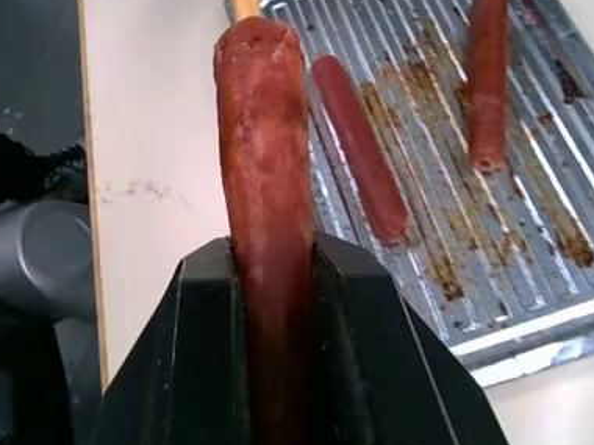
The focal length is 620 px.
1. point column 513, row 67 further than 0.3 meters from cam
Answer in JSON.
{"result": false}
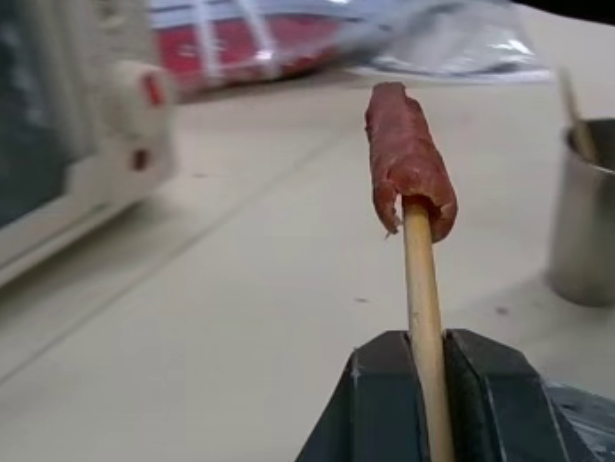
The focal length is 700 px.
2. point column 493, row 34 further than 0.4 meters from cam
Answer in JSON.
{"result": true}
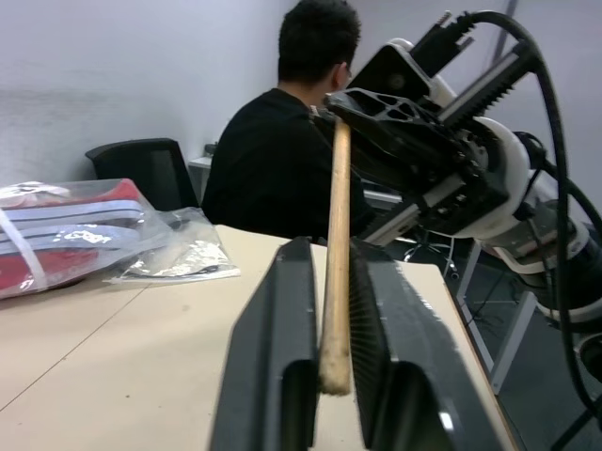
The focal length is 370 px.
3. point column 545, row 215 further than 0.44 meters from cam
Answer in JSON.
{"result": false}
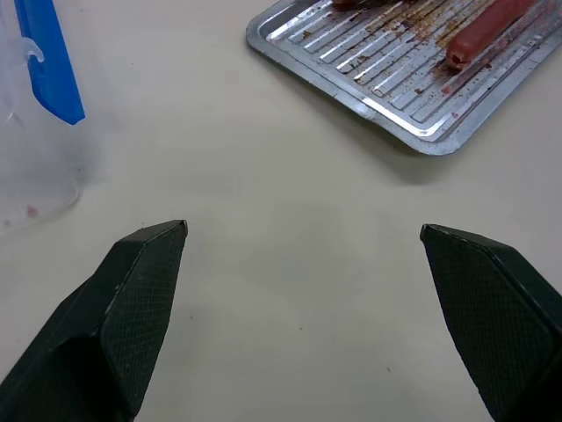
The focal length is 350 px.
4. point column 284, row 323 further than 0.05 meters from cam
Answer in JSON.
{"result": true}
